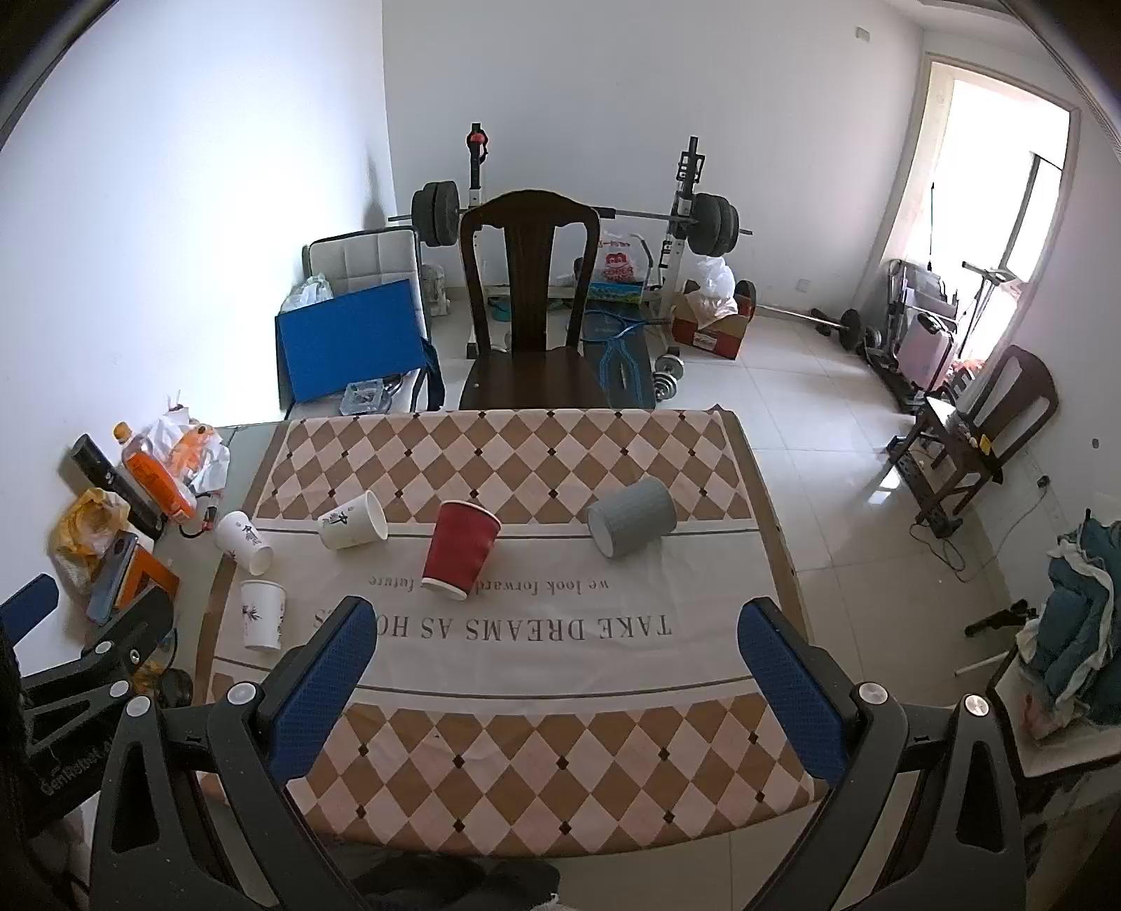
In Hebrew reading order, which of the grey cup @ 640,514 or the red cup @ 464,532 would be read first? the grey cup
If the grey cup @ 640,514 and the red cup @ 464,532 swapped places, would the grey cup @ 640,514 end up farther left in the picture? yes
